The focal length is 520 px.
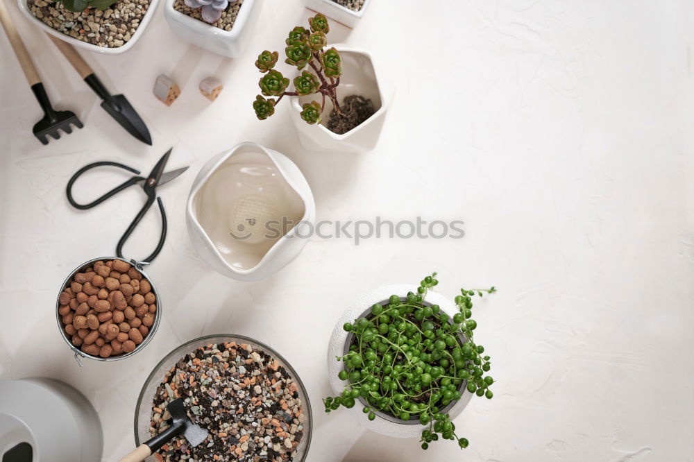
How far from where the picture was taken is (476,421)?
110 centimetres

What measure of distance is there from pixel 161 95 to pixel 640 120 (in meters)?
1.02

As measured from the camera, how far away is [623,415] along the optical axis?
112 cm

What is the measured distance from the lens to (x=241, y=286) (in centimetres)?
109

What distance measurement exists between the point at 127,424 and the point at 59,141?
61 cm

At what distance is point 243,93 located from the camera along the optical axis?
1.10m

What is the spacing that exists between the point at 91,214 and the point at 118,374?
1.11ft

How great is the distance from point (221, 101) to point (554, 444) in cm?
101

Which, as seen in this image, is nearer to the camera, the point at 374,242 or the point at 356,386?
the point at 356,386

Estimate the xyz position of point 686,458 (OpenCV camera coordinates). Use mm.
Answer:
(729, 489, 1123)

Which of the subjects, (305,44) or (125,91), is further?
(125,91)

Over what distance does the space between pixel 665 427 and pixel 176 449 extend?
1.01 m

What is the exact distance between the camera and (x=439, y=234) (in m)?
1.11

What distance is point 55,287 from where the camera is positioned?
1.09 m

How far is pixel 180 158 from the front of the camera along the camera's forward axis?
109 centimetres

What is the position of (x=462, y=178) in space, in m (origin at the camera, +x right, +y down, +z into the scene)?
(0.24, -0.11, 1.11)

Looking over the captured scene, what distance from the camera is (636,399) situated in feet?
3.67

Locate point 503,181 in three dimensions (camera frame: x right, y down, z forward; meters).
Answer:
(0.33, -0.11, 1.12)

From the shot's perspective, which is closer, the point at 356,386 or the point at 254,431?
the point at 356,386

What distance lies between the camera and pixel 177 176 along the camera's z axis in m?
1.08

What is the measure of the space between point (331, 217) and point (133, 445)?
0.62 meters
